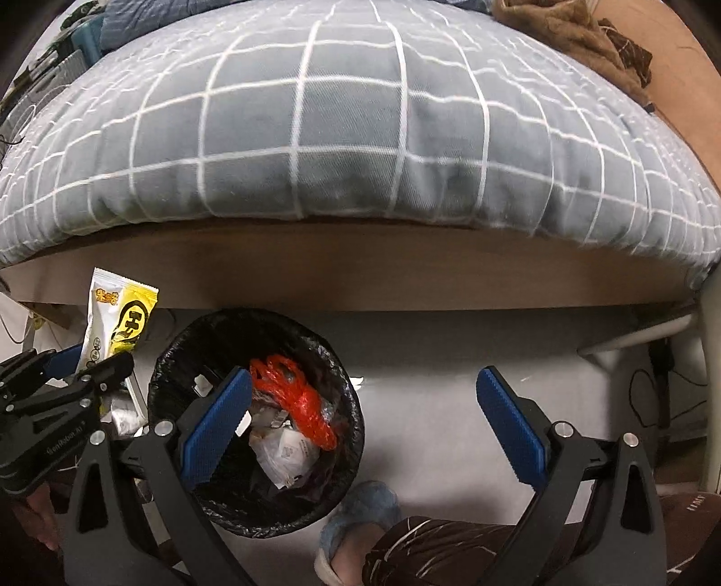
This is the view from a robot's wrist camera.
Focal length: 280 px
Q: What distance separates point x=436, y=120 from the camera? (Unit: cm) Leave out the unit.
A: 11.2
Q: Which is closer: the grey checked cover at x=361, y=136, the bin at x=181, y=357?
A: grey checked cover
Q: Depth estimate for point x=256, y=319, please. (Unit: cm) Leave out the unit.
A: 31.6
Q: Based on this photo, what's the distance between the orange bag at x=293, y=402 and point x=256, y=319? (Unit: cm) Leave out the unit.
A: 15.7
Q: Estimate depth: point x=267, y=387. (Unit: cm) Leave out the unit.
A: 39.3
